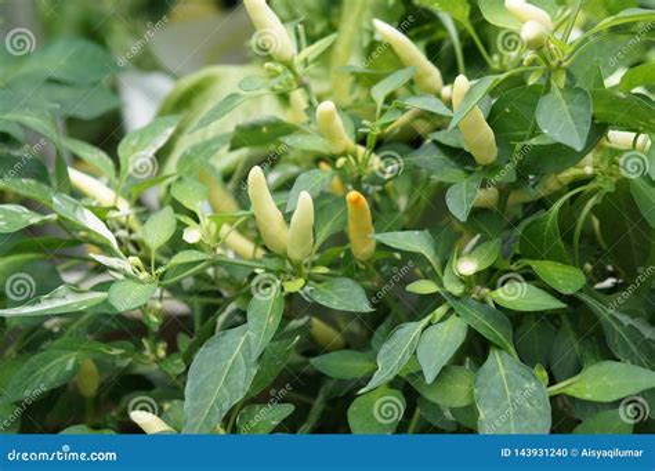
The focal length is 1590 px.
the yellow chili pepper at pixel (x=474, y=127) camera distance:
60.9 cm
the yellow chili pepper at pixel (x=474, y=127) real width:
1.0 cm
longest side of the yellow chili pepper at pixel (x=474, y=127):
3.5 cm
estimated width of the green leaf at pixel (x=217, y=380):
2.2 cm
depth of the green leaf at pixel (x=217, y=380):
58.8 cm
